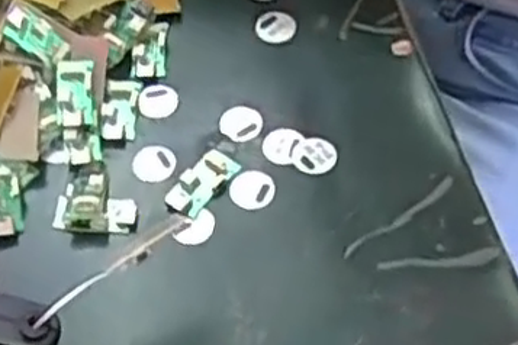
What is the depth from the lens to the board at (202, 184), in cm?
35.2
